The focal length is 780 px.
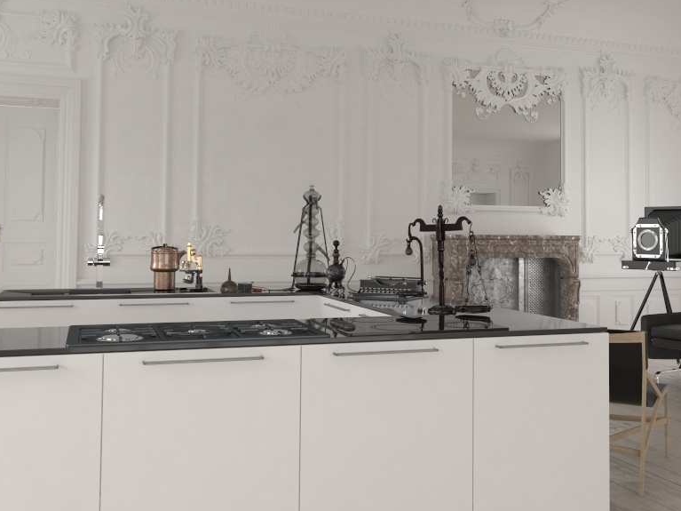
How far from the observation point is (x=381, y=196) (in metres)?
7.97

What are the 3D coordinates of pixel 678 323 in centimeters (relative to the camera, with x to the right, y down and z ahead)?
(287, 58, 660)

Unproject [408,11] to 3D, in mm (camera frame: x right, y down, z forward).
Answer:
(707, -2528, 7961)

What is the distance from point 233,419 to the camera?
2561 mm

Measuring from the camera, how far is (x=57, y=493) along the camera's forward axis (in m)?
2.41

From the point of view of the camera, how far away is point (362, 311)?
156 inches

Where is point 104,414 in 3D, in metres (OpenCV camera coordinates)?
(-0.71, 0.48, 2.44)

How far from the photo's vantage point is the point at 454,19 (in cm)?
813

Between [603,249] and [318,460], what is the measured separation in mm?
6903

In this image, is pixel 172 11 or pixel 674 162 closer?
pixel 172 11

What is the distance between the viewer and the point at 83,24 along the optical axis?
23.2ft

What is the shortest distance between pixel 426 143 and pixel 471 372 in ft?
18.2

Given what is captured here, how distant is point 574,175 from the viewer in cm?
866

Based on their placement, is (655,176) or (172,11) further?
(655,176)

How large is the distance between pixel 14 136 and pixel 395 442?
236 inches

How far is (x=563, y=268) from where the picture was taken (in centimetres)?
822

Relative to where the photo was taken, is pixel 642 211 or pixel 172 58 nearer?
pixel 172 58

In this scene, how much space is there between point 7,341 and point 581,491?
2.08 m

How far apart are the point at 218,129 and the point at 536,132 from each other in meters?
3.49

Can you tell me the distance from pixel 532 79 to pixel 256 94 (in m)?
3.09

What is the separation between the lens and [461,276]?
776 centimetres

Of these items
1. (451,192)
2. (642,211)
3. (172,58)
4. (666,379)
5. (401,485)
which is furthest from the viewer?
(642,211)

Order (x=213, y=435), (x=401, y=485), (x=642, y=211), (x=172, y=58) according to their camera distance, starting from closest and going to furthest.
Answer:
(x=213, y=435), (x=401, y=485), (x=172, y=58), (x=642, y=211)
